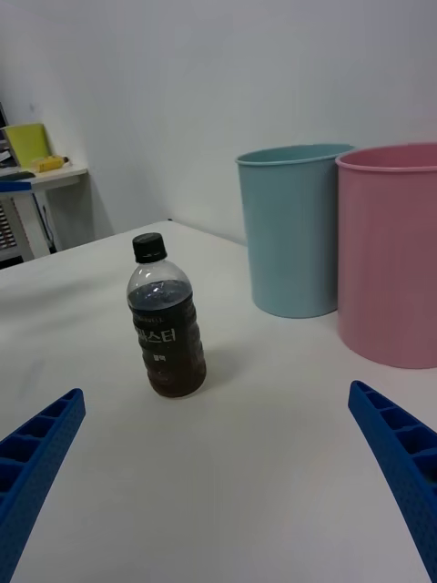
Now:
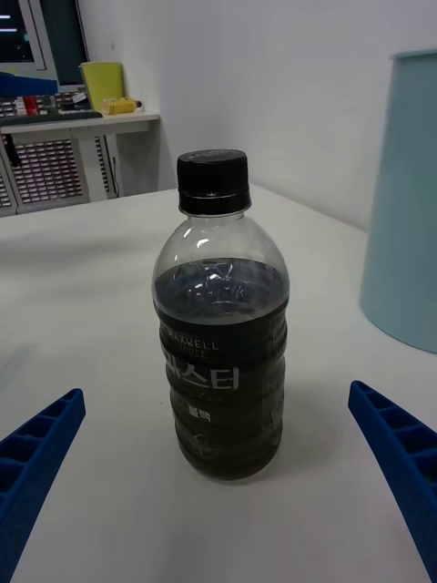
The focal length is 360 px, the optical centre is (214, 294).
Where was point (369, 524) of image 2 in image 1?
[251, 397]
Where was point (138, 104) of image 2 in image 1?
[65, 159]
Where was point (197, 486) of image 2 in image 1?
[165, 403]
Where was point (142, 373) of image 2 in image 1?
[121, 360]
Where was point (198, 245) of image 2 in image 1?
[146, 276]
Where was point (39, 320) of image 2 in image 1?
[40, 344]
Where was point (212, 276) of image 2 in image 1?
[155, 289]
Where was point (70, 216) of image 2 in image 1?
[33, 269]
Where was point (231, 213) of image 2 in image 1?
[159, 260]
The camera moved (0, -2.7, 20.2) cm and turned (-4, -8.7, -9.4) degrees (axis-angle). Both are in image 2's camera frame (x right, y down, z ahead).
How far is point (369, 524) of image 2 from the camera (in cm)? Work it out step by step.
Same point in image 1: (251, 397)
Lens distortion: too large to triangulate
Estimated depth ≈ 19.1 cm
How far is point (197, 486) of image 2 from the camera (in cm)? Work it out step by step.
Same point in image 1: (165, 403)
Lens distortion: small
Without the rotation = (165, 403) rotated by (4, 8.7, 9.4) degrees = (206, 370)
Disparity in y = 370 − 486 = -116 px
Pixels from centre = 370 − 294 = 76 px
Depth = (focal length × move down − pixels from centre × move ahead) / disparity = (360 × (-2.7) − 76 × 20.2) / (-116) = (-972 − 1535.2) / (-116) = -2507.2 / (-116) = 21.6 cm
